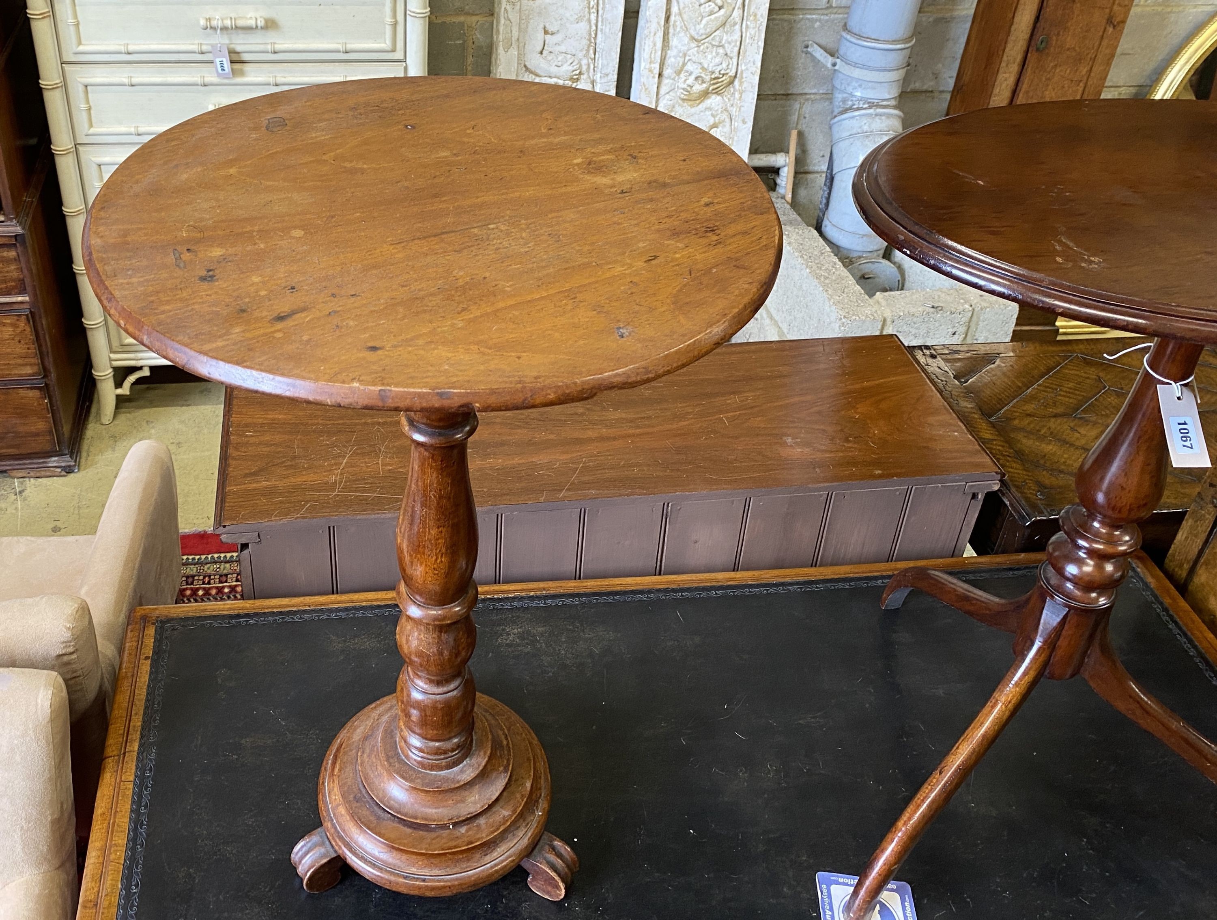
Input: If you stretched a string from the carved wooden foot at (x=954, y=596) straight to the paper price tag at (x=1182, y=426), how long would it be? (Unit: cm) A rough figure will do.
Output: 43 cm
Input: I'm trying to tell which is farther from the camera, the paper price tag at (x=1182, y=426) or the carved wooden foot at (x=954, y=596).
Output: The carved wooden foot
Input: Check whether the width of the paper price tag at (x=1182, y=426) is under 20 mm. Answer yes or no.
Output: No
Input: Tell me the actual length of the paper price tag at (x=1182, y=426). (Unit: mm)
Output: 85 mm
